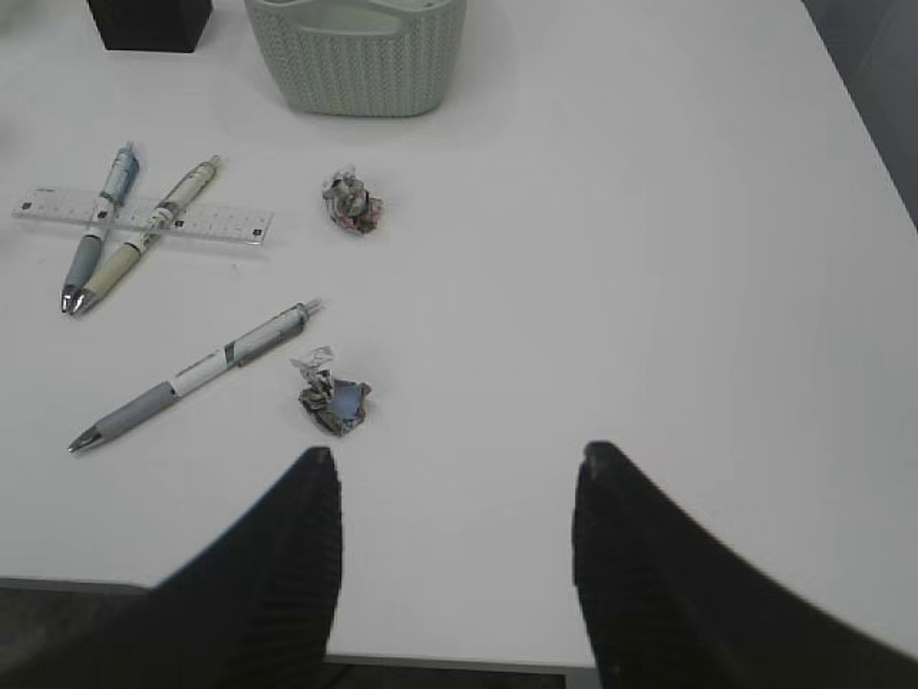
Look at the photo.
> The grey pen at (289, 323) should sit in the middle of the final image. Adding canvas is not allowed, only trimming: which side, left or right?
right
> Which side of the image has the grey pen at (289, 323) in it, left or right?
left
